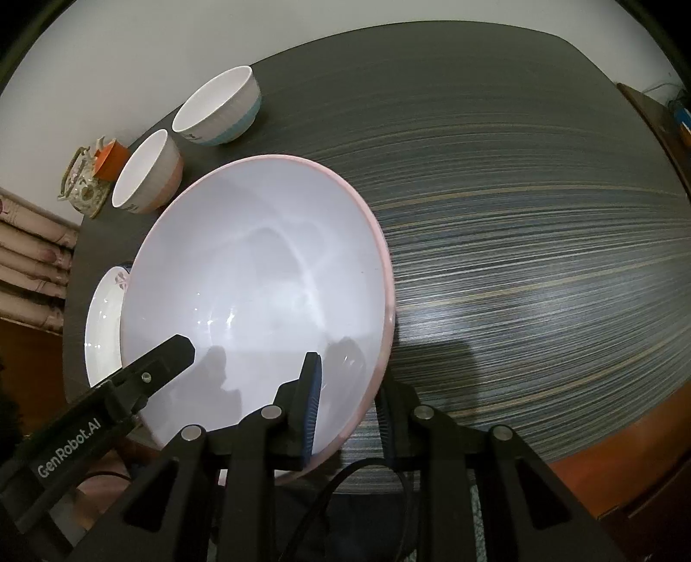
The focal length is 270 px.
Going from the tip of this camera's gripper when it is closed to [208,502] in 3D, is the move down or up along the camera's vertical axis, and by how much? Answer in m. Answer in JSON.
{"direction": "down", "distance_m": 0.020}

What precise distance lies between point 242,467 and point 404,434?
4.6cm

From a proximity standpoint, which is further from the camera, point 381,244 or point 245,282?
point 245,282

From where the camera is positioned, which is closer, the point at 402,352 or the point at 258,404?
the point at 258,404

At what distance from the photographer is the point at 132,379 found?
0.272 ft

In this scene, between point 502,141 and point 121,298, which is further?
point 121,298

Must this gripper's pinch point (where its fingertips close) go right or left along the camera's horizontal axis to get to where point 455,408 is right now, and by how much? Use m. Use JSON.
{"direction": "right", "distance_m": 0.069}

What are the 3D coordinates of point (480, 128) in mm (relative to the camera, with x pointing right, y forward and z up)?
(122, 180, 148)

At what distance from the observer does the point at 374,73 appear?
22.7cm

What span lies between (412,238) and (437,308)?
5.2 centimetres

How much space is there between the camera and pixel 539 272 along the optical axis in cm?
14.7

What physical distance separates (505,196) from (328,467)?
237 mm

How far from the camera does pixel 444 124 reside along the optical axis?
0.190 metres

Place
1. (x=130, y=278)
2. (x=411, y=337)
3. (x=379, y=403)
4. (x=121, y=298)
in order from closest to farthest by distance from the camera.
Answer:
(x=379, y=403)
(x=130, y=278)
(x=411, y=337)
(x=121, y=298)

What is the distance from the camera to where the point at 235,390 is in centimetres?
14.2

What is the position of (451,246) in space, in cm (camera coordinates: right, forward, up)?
(7.3, 16.8, 3.2)

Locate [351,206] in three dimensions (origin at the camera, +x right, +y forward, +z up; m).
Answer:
(0.003, 0.097, 0.033)

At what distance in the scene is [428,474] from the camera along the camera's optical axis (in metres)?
0.051

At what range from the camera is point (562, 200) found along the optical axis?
14.9 cm

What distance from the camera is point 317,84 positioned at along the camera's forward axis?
0.242m

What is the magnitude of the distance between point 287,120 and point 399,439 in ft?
0.962

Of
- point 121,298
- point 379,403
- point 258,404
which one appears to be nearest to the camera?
point 379,403

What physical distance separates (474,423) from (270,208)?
0.176 metres

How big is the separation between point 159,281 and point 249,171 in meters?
0.080

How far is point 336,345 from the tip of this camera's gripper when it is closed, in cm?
1.3

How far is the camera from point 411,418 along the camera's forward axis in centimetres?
7.2

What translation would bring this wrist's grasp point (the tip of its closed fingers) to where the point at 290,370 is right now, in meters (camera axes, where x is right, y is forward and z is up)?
(-0.033, 0.020, -0.009)
